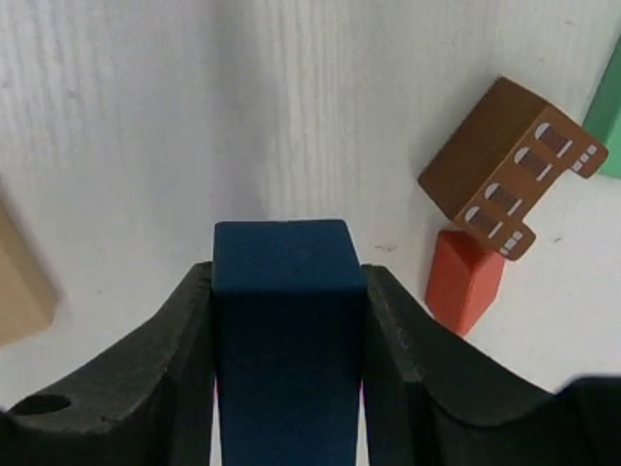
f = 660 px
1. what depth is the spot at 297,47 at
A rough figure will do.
about 19 centimeters
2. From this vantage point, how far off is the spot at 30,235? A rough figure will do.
about 20 centimeters
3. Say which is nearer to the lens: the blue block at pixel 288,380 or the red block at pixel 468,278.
the blue block
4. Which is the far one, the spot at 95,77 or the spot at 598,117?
the spot at 598,117
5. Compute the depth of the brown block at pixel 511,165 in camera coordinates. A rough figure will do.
about 19 centimeters
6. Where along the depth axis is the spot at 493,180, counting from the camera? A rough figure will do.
about 19 centimeters
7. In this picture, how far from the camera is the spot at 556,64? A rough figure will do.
about 20 centimeters
